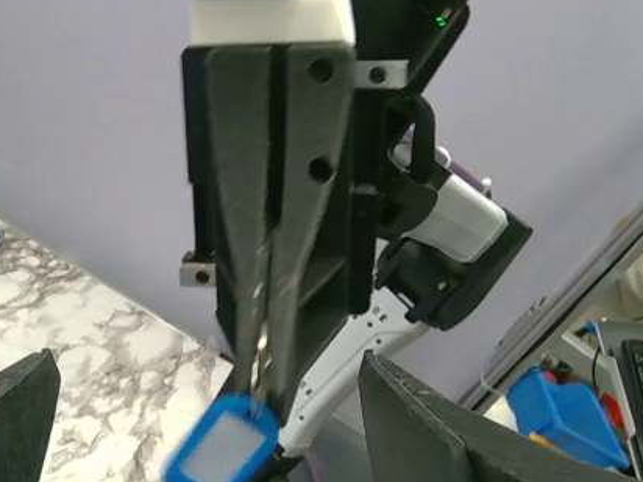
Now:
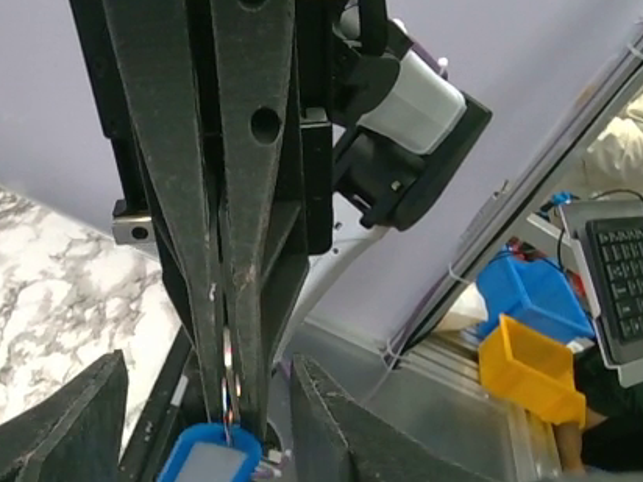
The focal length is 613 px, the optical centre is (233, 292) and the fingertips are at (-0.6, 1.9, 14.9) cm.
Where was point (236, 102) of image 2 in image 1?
[299, 150]
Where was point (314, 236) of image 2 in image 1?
[355, 296]
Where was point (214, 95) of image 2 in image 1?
[282, 146]
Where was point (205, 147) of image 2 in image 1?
[269, 183]
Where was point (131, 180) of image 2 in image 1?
[202, 230]
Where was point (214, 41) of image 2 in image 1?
[287, 104]
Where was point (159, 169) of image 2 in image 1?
[230, 194]
